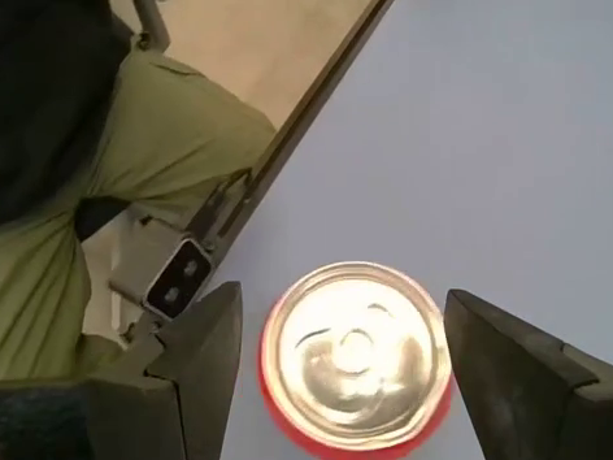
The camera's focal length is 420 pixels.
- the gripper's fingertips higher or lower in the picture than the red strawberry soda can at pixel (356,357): higher
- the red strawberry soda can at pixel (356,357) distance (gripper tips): 2.2 cm
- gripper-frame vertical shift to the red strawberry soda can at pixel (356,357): 2.1 cm down
